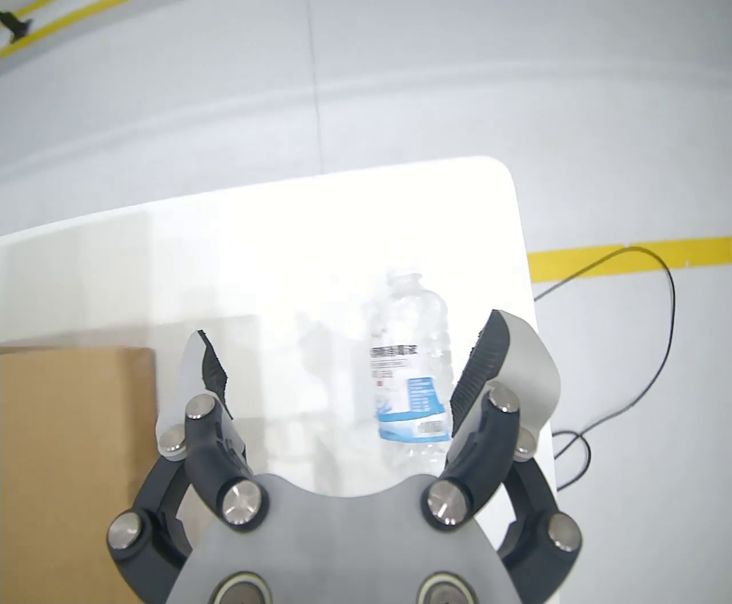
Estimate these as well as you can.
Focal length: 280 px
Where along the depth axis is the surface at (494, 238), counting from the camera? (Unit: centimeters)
26.7
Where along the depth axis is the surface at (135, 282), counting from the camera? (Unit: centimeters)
29.0
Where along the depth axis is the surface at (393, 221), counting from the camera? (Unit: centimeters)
27.5
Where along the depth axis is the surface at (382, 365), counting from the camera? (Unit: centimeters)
21.5
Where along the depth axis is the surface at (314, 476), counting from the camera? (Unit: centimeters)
26.4
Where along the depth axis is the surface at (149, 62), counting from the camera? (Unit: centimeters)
104.3
